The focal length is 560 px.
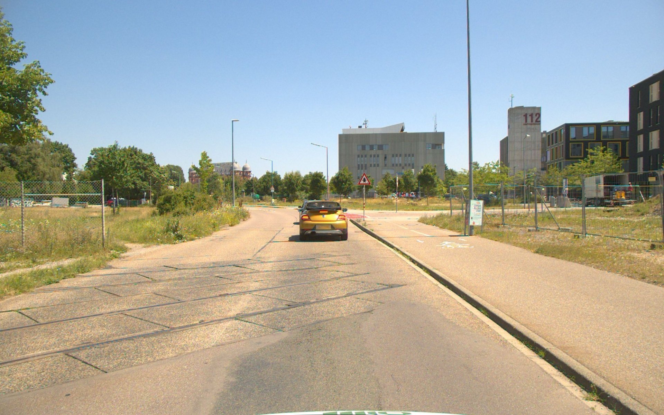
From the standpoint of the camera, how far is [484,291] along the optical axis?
8.78 m

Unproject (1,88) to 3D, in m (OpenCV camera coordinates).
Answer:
(-9.49, -3.12, 15.77)

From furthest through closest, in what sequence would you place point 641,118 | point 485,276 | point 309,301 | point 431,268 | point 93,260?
point 641,118, point 93,260, point 431,268, point 485,276, point 309,301

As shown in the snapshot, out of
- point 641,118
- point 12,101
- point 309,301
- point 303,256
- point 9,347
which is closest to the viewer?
point 9,347

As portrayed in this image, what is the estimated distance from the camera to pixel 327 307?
26.1 feet

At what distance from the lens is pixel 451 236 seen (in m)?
20.0

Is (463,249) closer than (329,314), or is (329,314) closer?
(329,314)

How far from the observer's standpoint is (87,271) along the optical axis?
11.8 meters

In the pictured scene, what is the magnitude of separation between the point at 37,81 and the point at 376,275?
1192 cm

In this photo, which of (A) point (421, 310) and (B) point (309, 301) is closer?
(A) point (421, 310)

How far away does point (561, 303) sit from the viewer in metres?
7.69

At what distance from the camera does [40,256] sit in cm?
1530

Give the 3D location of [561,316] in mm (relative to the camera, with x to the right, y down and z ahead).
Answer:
(2754, 1320, 6871)

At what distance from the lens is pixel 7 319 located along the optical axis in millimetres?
7441

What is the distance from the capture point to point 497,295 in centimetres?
830

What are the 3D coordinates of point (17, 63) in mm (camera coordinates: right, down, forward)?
(-9282, -3878, 16201)

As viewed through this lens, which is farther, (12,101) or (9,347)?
(12,101)

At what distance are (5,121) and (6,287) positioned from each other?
782 cm

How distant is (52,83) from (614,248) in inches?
646

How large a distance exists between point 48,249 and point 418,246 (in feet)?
34.0

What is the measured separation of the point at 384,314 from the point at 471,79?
1447cm

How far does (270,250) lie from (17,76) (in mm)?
8573

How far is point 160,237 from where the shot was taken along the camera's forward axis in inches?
796
